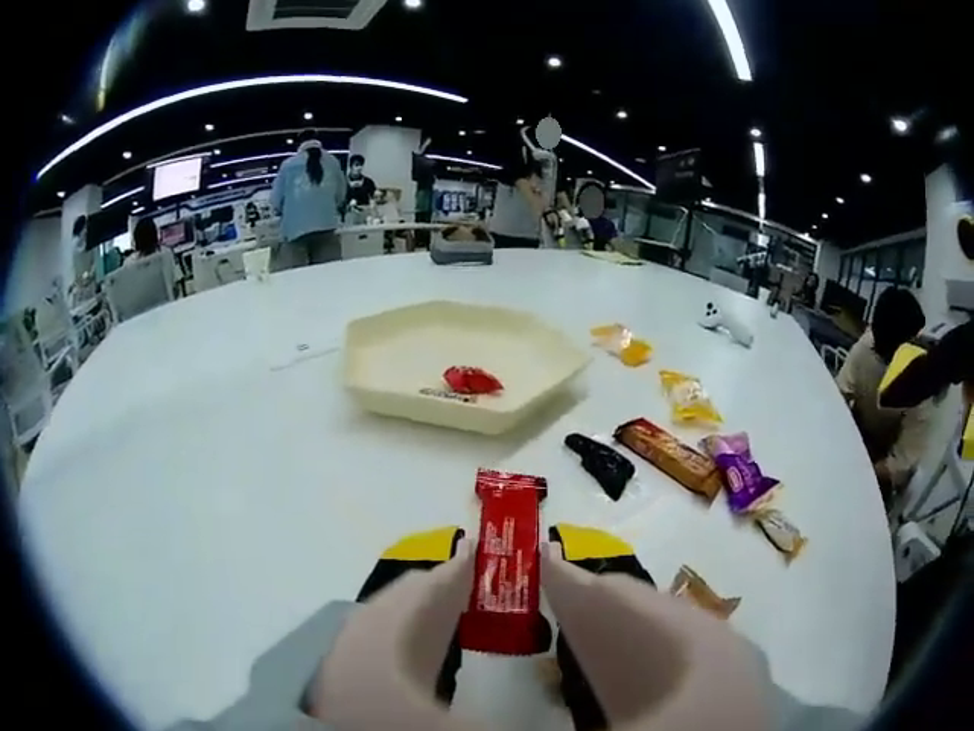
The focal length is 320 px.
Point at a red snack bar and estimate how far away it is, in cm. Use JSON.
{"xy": [502, 623], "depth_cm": 8.7}
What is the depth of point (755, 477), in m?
0.153
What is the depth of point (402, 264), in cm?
75.6
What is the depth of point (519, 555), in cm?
11.4
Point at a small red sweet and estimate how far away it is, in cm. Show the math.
Position in the image: (464, 379)
Edges: (446, 380), (499, 380)
Apparent size = 499 - 446 = 53 px
Physical size: about 4.1 cm
Depth = focal length * physical size / apparent size = 320 * 4.1 / 53 = 24.8 cm
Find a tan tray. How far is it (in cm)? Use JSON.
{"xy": [401, 351], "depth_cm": 30.0}
